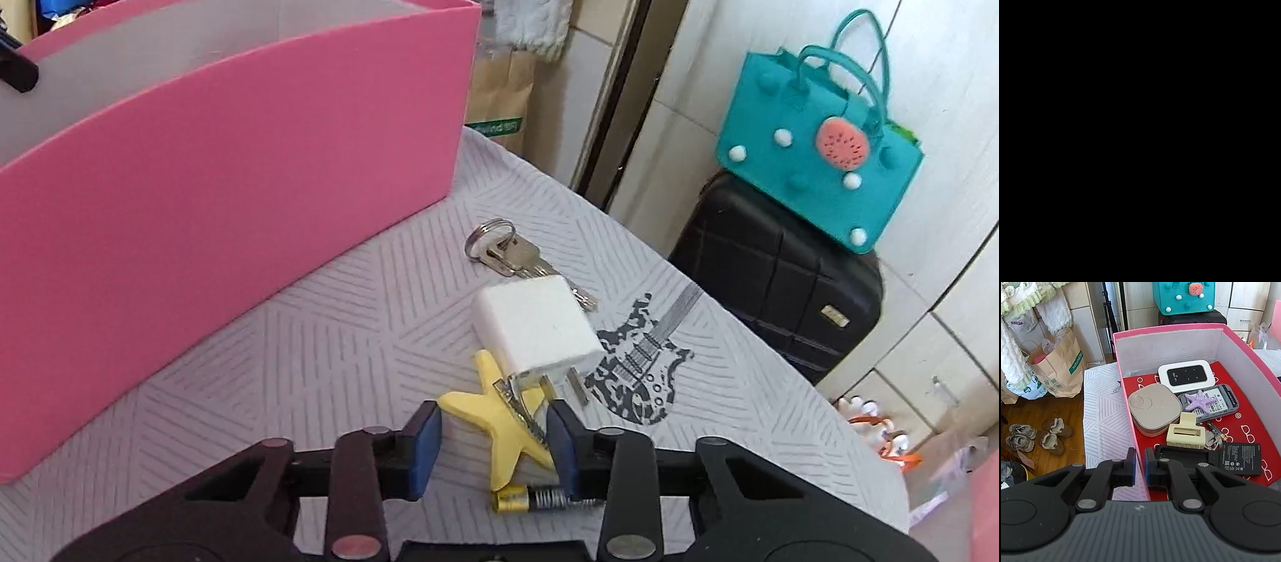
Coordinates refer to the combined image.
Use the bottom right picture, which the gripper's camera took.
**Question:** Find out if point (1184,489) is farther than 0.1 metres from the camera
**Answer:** No

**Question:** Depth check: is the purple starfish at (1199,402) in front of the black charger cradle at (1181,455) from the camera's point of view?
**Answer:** No

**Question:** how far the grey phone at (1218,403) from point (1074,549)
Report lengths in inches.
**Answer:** 11.1 inches

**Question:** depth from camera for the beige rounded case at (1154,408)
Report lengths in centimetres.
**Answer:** 26.8 centimetres

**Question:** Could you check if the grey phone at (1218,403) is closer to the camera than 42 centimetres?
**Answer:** Yes

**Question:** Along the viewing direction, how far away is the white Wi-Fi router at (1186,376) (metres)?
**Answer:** 0.307 metres

